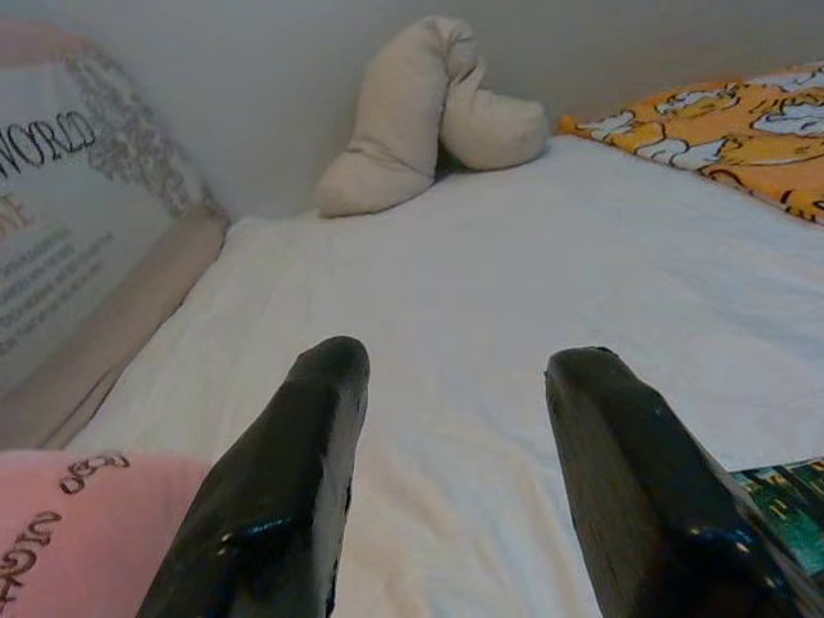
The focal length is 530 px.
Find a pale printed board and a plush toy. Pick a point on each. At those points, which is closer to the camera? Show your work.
Pale printed board: pixel (77, 256), depth ≈ 71.7 cm
Plush toy: pixel (425, 110), depth ≈ 98.3 cm
Compare the depths: 71.7 < 98.3
Closer: pale printed board
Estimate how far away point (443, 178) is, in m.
1.083
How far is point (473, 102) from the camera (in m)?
0.987
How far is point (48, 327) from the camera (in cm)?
62.4
